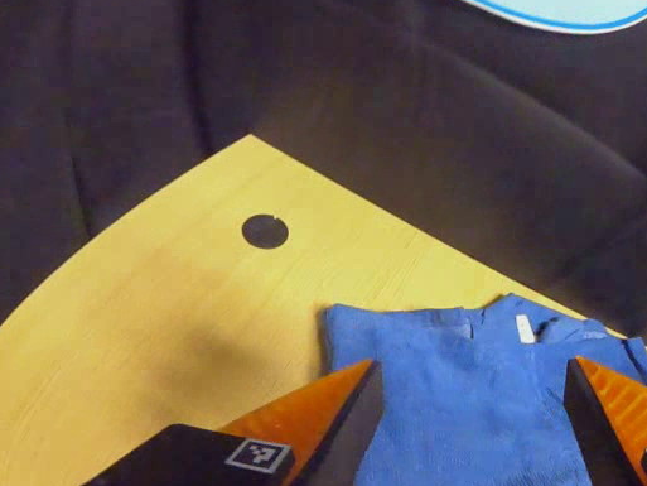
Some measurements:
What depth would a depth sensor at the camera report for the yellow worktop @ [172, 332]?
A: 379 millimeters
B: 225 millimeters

A

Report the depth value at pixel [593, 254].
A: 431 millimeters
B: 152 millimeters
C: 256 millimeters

A

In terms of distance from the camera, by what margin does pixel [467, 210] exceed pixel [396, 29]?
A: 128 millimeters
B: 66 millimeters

A

